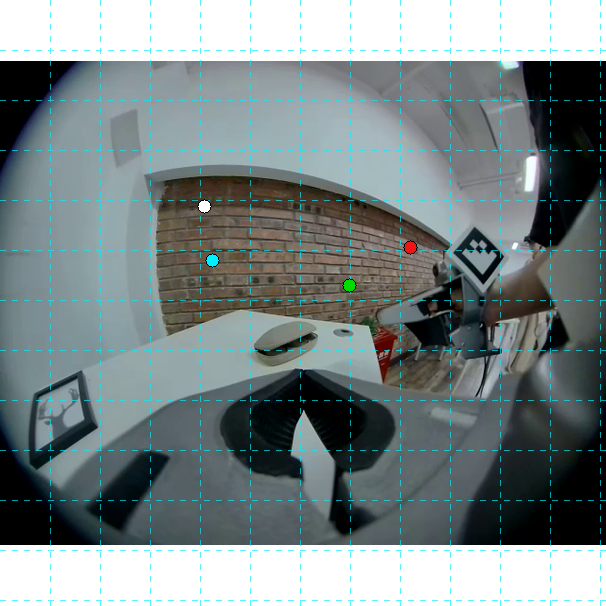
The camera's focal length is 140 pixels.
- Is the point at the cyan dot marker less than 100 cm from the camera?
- yes
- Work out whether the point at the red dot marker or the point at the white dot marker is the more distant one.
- the point at the red dot marker
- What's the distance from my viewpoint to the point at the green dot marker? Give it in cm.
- ~92.5 cm
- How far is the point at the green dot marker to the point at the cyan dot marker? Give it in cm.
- ~81.7 cm
